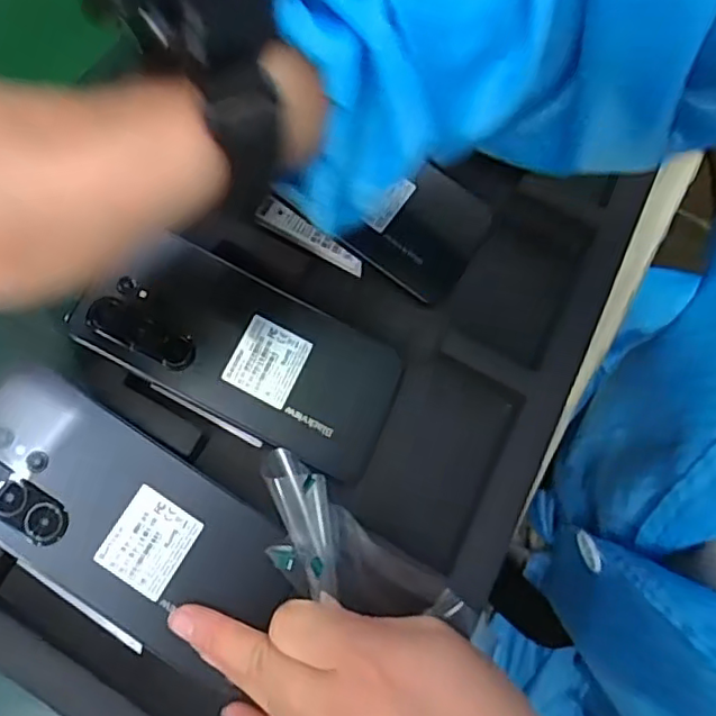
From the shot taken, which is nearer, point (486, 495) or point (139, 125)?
point (139, 125)

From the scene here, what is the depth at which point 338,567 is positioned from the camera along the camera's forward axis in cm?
31.3

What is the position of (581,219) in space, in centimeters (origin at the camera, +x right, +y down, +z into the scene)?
(12.9, -8.5, 41.0)

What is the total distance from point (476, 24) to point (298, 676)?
0.26 metres

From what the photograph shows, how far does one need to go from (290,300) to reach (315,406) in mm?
61

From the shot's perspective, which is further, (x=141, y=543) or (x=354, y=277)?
(x=354, y=277)

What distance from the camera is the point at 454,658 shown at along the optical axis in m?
0.27

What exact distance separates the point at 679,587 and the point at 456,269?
0.694ft

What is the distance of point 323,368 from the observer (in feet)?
1.15

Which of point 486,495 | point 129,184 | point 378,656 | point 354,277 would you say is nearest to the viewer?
point 129,184

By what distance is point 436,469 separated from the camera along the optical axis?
341 mm

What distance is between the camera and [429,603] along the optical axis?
0.31 metres

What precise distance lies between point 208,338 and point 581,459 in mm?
213

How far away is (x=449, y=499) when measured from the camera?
33.4cm

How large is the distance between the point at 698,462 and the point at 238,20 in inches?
8.09

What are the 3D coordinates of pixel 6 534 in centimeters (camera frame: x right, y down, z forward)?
(-16.2, 8.1, 28.2)

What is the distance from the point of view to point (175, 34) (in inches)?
6.89

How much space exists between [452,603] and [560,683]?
193 mm

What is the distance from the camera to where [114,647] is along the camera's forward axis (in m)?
0.31

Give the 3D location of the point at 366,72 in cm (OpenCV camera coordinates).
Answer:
(0.2, -9.4, 20.9)

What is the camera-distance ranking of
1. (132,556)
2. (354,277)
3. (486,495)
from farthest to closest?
(354,277) > (486,495) > (132,556)

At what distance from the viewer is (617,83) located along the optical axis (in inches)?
10.02

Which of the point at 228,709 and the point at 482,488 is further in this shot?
the point at 482,488
